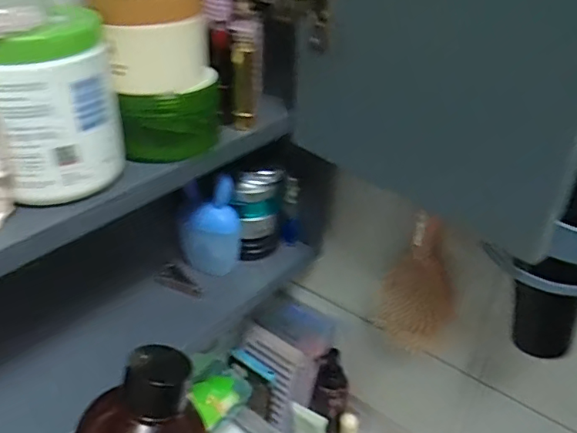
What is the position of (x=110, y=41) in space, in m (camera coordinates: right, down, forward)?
(-0.120, -0.118, 0.344)

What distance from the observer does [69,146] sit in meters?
0.317

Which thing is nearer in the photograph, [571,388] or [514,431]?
[571,388]

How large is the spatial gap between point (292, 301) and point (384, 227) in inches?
8.08

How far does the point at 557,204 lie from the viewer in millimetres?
341

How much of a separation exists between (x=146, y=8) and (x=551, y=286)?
0.342m

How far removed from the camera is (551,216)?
0.348 m

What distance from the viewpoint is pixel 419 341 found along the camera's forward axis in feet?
1.872

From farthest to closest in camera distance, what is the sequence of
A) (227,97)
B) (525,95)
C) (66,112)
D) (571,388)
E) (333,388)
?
(333,388) → (571,388) → (227,97) → (525,95) → (66,112)

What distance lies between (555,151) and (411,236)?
21.0 cm

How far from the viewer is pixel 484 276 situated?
1.724 ft

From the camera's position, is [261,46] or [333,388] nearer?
[261,46]

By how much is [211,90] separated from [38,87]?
14.7 cm

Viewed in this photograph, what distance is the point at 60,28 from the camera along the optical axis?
0.303 meters

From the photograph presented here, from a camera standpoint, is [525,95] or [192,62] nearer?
[525,95]

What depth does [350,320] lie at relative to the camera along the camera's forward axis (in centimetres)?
65.9

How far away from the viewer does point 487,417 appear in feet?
1.987

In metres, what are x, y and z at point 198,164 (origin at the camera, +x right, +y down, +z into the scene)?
(-0.072, -0.041, 0.409)

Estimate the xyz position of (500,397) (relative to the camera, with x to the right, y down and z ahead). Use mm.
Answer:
(224, 192, 570)

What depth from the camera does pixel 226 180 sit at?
0.483 metres

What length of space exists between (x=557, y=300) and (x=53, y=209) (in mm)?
356

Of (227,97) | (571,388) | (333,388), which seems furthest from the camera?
(333,388)

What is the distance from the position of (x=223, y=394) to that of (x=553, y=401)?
382 millimetres
